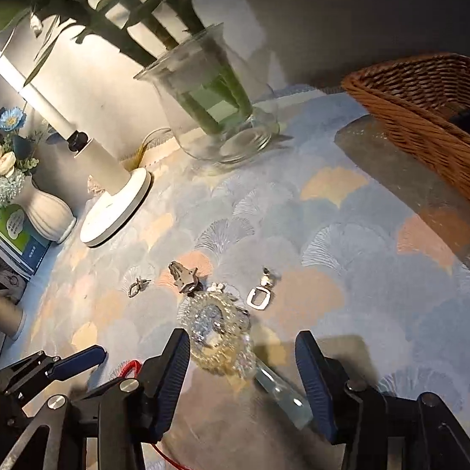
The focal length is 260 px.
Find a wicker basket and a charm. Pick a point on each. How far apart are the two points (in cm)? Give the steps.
Wicker basket: pixel (406, 93), depth ~ 17.1 cm
Charm: pixel (265, 286), depth ~ 17.6 cm
Gap in the image plane ~ 23.3 cm
Depth gap = 17.6 - 17.1 = 0.5 cm
Straight-line distance = sqrt(gap in the image plane**2 + depth gap**2) = sqrt(23.3**2 + 0.5**2) = 23.3 cm
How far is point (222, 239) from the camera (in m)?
0.222
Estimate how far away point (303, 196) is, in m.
0.206
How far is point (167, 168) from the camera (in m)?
0.376
